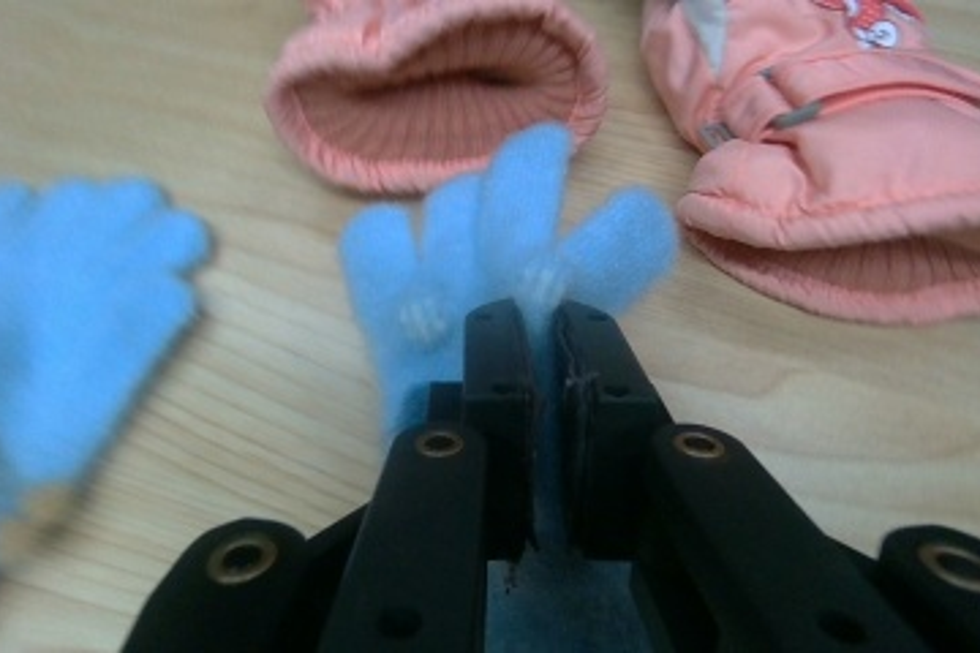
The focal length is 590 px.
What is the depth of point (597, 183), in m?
0.198
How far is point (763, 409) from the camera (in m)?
0.160
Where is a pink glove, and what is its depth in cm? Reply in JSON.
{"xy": [409, 77], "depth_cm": 16.6}
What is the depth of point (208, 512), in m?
0.144
